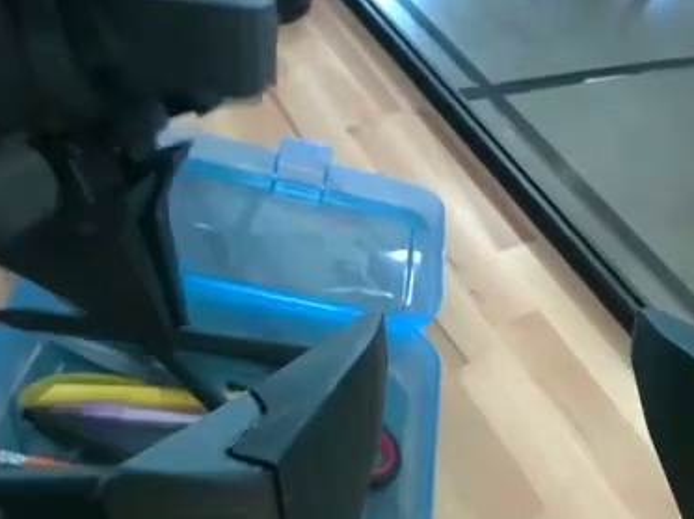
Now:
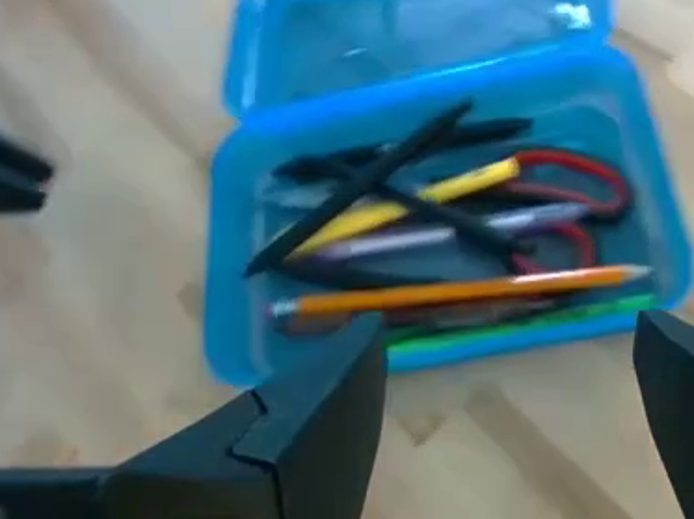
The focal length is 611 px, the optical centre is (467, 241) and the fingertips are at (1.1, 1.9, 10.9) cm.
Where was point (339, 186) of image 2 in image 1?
[135, 351]
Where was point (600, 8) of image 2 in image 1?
[429, 299]
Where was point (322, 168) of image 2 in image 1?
[130, 326]
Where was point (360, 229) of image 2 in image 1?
[141, 398]
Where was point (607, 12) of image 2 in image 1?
[434, 305]
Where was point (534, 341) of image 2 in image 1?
out of view
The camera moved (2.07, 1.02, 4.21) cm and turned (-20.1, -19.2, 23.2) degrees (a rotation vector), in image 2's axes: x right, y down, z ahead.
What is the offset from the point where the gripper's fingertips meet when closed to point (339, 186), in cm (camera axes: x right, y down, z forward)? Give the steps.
Match in image 1: (135, 351)
Lens distortion: small
Without the rotation = (135, 351) rotated by (20.1, 19.2, -23.2) degrees = (388, 207)
Disparity in x = 388 - 339 = 49 px
Pixels from centre = 388 - 467 = -79 px
Depth = (focal length * move right - pixels from centre * move ahead) / disparity = (611 * 2.07 - (-79) * 4.21) / 49 = (1264.77 - (-332.59)) / 49 = 1597.36 / 49 = 32.6 cm
Right of the camera = (x - centre x) * depth / focal length = (339 - 467) * 32.6 / 611 = -6.8 cm
Down from the camera = (y - centre y) * depth / focal length = (186 - 241) * 32.6 / 611 = -2.9 cm
Offset = (right, down, depth) - fingertips = (-6.8, -2.9, 32.6) - (1.1, 1.9, 10.9) = (-7.9, -4.8, 21.7) cm
Between the fingers? no
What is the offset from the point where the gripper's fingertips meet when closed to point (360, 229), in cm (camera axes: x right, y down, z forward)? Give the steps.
Match in image 1: (141, 398)
Lens distortion: small
Without the rotation = (141, 398) rotated by (20.1, 19.2, -23.2) degrees = (411, 241)
Disparity in x = 411 - 360 = 51 px
Pixels from centre = 411 - 467 = -56 px
Depth = (focal length * move right - pixels from centre * move ahead) / disparity = (611 * 2.07 - (-56) * 4.21) / 51 = (1264.77 - (-235.76)) / 51 = 1500.53 / 51 = 29.4 cm
Right of the camera = (x - centre x) * depth / focal length = (360 - 467) * 29.4 / 611 = -5.1 cm
Down from the camera = (y - centre y) * depth / focal length = (229 - 241) * 29.4 / 611 = -0.6 cm
Offset = (right, down, depth) - fingertips = (-5.1, -0.6, 29.4) - (1.1, 1.9, 10.9) = (-6.2, -2.5, 18.5) cm
Between the fingers? no
